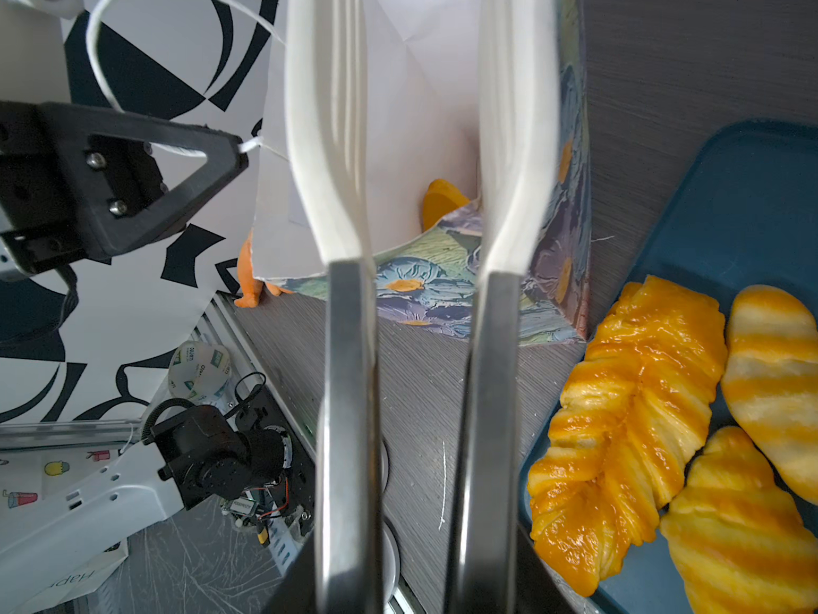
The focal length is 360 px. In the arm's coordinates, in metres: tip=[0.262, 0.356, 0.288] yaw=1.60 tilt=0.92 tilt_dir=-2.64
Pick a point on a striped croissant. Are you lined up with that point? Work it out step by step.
Striped croissant: pixel (627, 433)
Going straight down, the gripper lands at: (565, 450)
Error right in the image ~ 0.044 m
Error up in the image ~ 0.012 m
Image right, in the arm's axes = (cos(yaw), sin(yaw)) = (cos(1.60), sin(1.60)) = (-0.029, 1.000)
Image up, in the arm's axes = (-sin(yaw), cos(yaw)) = (-1.000, -0.029)
Move = error right * image right + error up * image up = 0.044 * (-0.029, 1.000) + 0.012 * (-1.000, -0.029) = (-0.013, 0.044) m
Target = tip + move = (0.262, 0.356) + (-0.013, 0.044) = (0.249, 0.400) m
Distance to move = sqrt((-0.013)**2 + 0.044**2) = 0.046 m
Lined up (within 0.02 m)? 0.046 >= 0.02, so no
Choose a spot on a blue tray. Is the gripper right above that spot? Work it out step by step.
Blue tray: pixel (814, 211)
Going straight down, the gripper lands at: (565, 450)
Error right in the image ~ 0.189 m
Error up in the image ~ 0.156 m
Image right, in the arm's axes = (cos(yaw), sin(yaw)) = (cos(1.60), sin(1.60)) = (-0.029, 1.000)
Image up, in the arm's axes = (-sin(yaw), cos(yaw)) = (-1.000, -0.029)
Move = error right * image right + error up * image up = 0.189 * (-0.029, 1.000) + 0.156 * (-1.000, -0.029) = (-0.161, 0.184) m
Target = tip + move = (0.262, 0.356) + (-0.161, 0.184) = (0.101, 0.540) m
Distance to move = sqrt((-0.161)**2 + 0.184**2) = 0.244 m
Lined up (within 0.02 m)? 0.244 >= 0.02, so no
